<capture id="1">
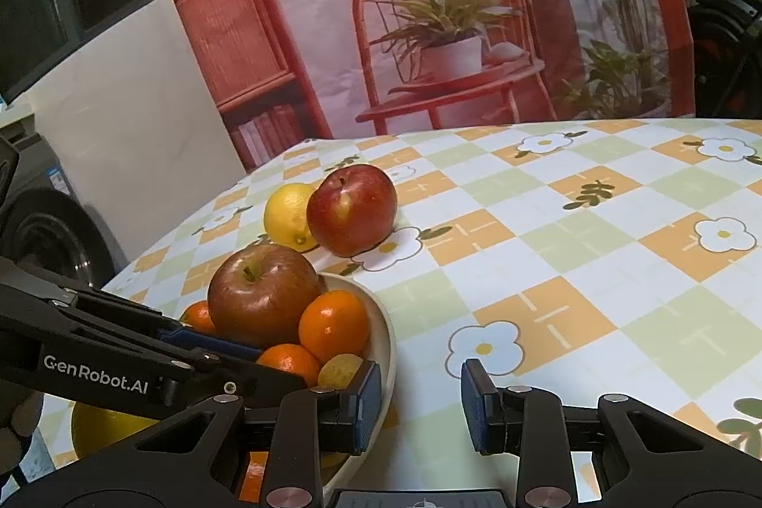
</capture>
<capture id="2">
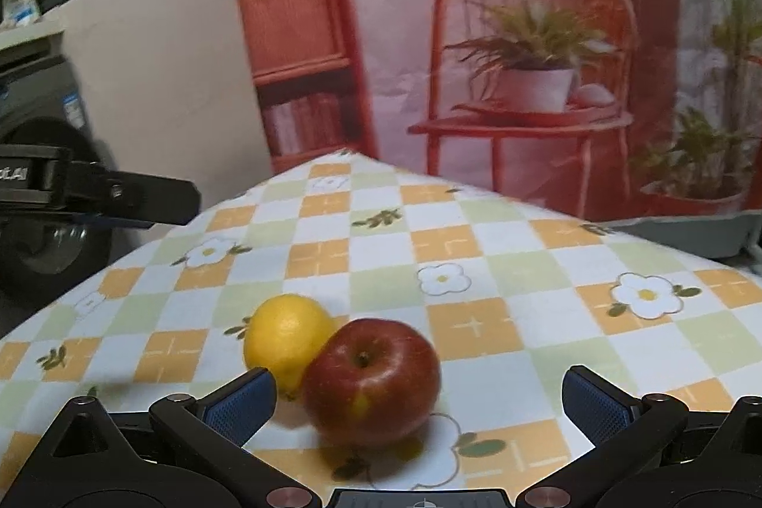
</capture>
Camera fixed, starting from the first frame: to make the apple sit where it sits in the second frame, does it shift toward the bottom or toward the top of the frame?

toward the bottom

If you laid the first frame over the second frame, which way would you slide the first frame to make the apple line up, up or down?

down

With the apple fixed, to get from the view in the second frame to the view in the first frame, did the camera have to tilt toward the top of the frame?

no

